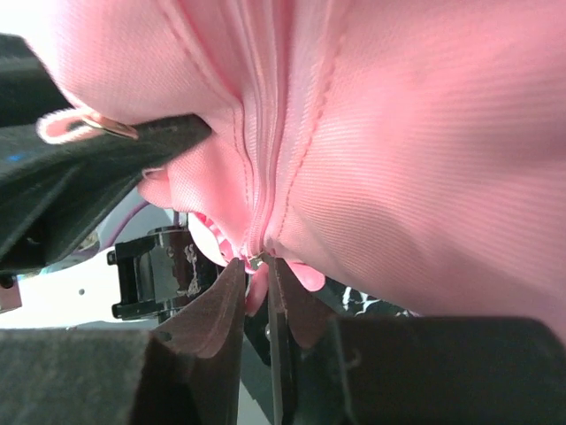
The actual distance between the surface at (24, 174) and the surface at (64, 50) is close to 3.2 cm.
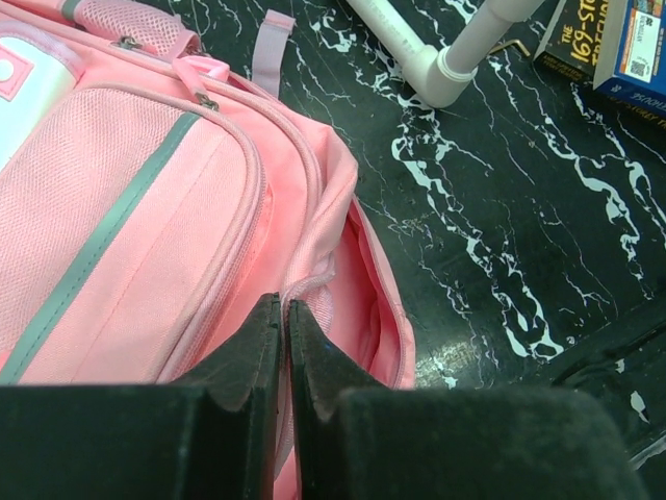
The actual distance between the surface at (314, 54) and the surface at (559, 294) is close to 29.0 cm.
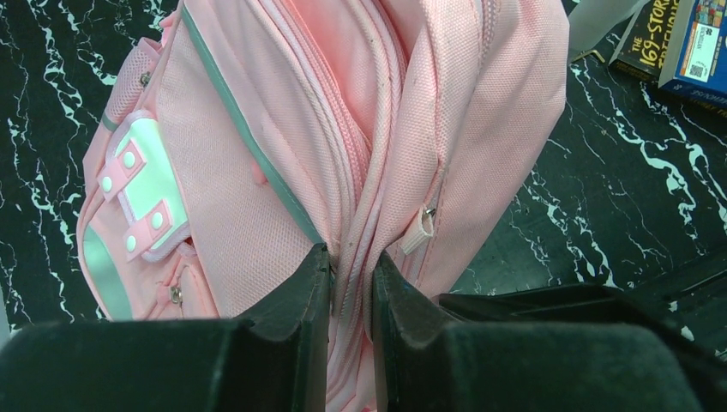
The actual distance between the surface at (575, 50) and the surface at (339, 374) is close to 33.6 cm.
